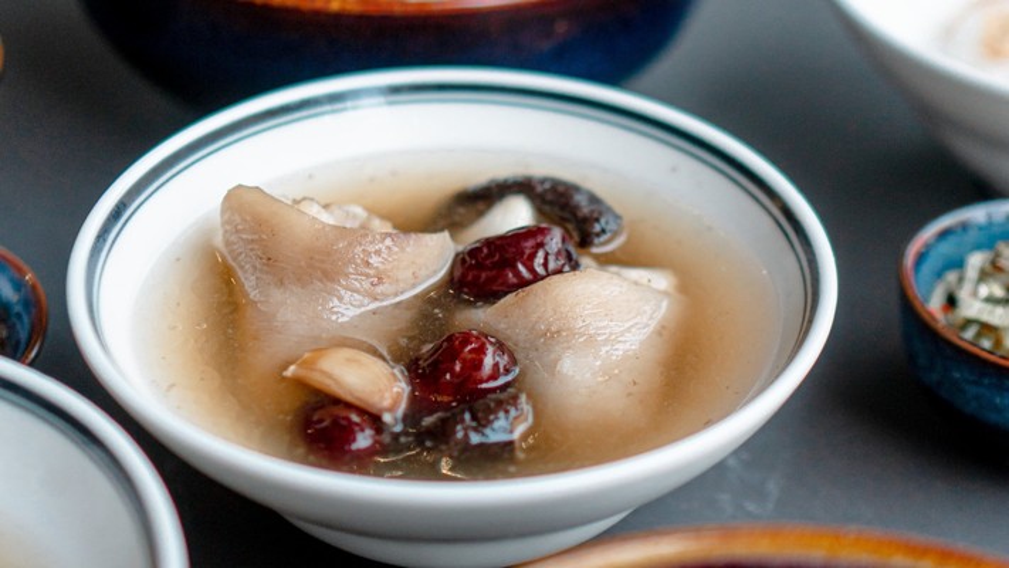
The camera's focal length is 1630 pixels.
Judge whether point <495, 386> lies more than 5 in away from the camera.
Yes.
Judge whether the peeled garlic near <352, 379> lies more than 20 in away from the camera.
No.
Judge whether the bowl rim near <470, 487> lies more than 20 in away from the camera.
No.
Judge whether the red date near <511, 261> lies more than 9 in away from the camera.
Yes.
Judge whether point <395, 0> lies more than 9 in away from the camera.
Yes.
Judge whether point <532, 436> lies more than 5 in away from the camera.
Yes.
